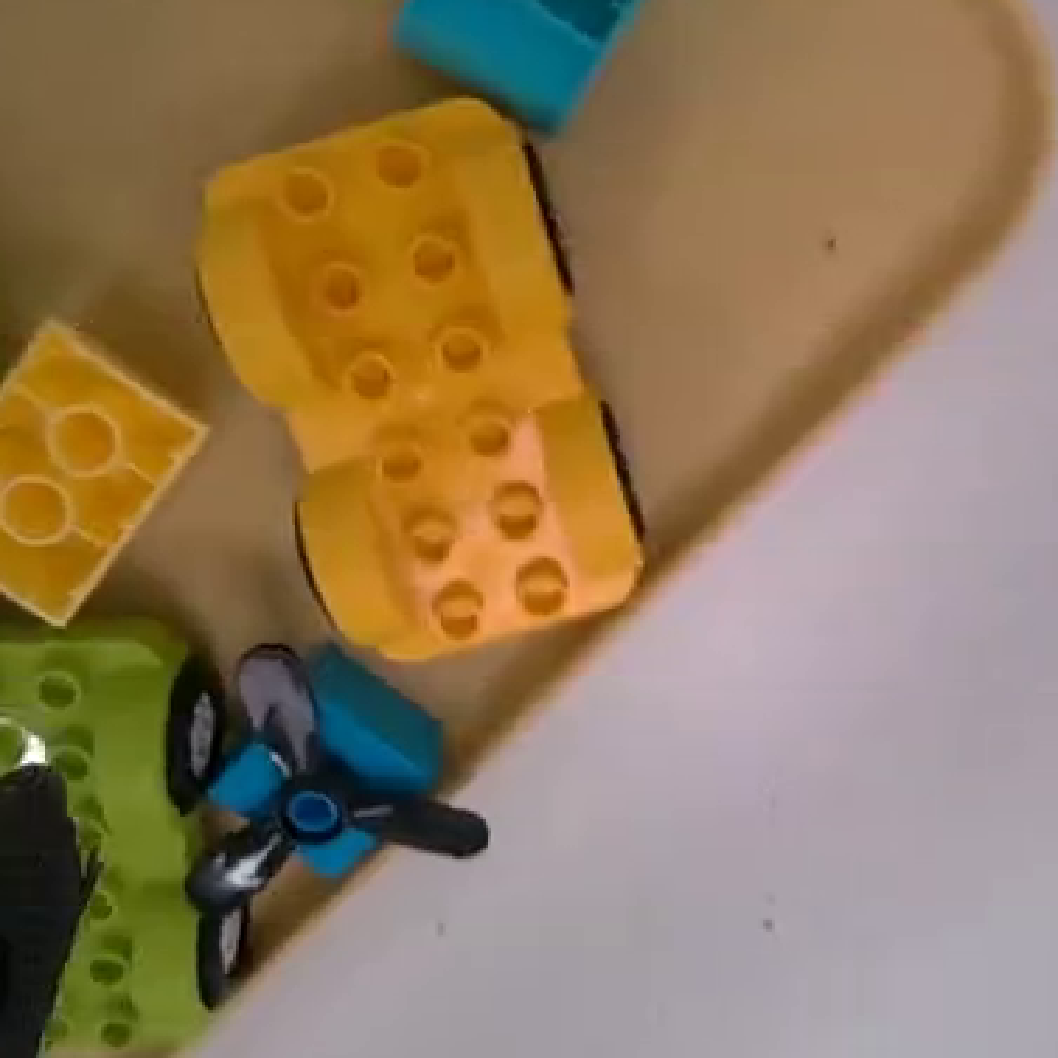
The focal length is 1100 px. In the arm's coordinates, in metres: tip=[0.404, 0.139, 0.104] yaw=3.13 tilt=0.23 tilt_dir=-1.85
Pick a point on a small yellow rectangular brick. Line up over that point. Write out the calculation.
Small yellow rectangular brick: at (60, 478)
Where the gripper would land: (576, 482)
Gap right in the picture ≈ -0.091 m
Gap up in the picture ≈ 0.002 m
Picture right, in the arm's axes = (cos(yaw), sin(yaw)) = (cos(3.13), sin(3.13)) = (-1.000, 0.012)
Picture up, in the arm's axes = (-sin(yaw), cos(yaw)) = (-0.012, -1.000)
Move = gap right × picture right + gap up × picture up = -0.091 × (-1.000, 0.012) + 0.002 × (-0.012, -1.000) = (0.091, -0.003) m
New position = tip + move = (0.404, 0.139) + (0.091, -0.003) = (0.495, 0.136) m
Distance to move = √(0.091² + (-0.003)²) = 0.091 m
Lined up before moving (within 0.02 m)? 0.091 ≥ 0.02, so no
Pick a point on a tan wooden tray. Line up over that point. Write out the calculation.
Tan wooden tray: at (1031, 108)
Where the gripper would land: (576, 482)
Gap right in the picture ≈ 0.086 m
Gap up in the picture ≈ 0.064 m
Picture right, in the arm's axes = (cos(yaw), sin(yaw)) = (cos(3.13), sin(3.13)) = (-1.000, 0.012)
Picture up, in the arm's axes = (-sin(yaw), cos(yaw)) = (-0.012, -1.000)
Move = gap right × picture right + gap up × picture up = 0.086 × (-1.000, 0.012) + 0.064 × (-0.012, -1.000) = (-0.087, -0.063) m
New position = tip + move = (0.404, 0.139) + (-0.087, -0.063) = (0.317, 0.076) m
Distance to move = √((-0.087)² + (-0.063)²) = 0.107 m
Lined up before moving (within 0.02 m)? 0.107 ≥ 0.02, so no
